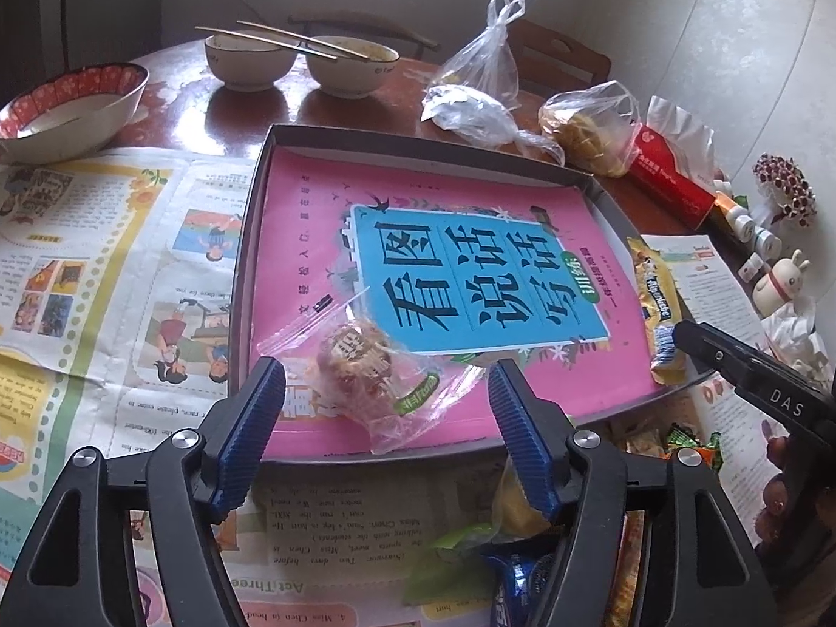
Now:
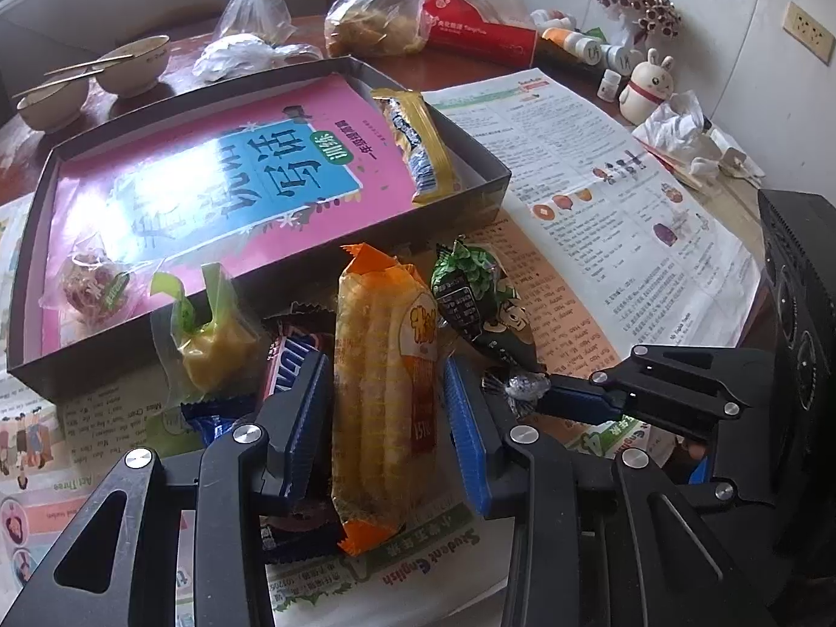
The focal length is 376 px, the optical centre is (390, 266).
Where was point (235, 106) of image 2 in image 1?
[482, 179]
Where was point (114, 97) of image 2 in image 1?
[314, 86]
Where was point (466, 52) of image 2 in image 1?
[652, 193]
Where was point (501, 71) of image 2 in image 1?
[678, 226]
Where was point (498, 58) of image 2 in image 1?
[676, 210]
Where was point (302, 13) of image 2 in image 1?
hidden
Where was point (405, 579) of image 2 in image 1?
out of view
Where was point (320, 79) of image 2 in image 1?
[561, 187]
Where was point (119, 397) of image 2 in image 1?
[361, 502]
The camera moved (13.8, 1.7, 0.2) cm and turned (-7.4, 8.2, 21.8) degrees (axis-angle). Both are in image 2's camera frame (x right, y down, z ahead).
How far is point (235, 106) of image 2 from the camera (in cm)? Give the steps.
Same point in image 1: (482, 179)
Lens distortion: too large to triangulate
Depth by eye ≈ 30.2 cm
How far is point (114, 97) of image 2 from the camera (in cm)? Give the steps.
Same point in image 1: (314, 86)
Lens distortion: too large to triangulate
Depth by eye ≈ 36.8 cm
